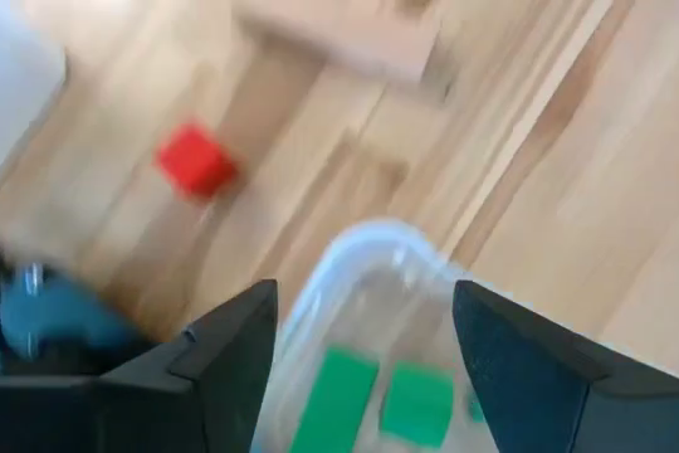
<question>To bring the wood block at (x=380, y=43) horizontally closer to the red block at (x=199, y=167), is moving it leftward in the image the wrong way?</question>
<answer>No.</answer>
<question>With only leftward moves allowed in the camera's view, which of the red block at (x=199, y=167) or the green block at (x=347, y=375) should be moved to close the gap between them?</question>
<answer>The green block.</answer>
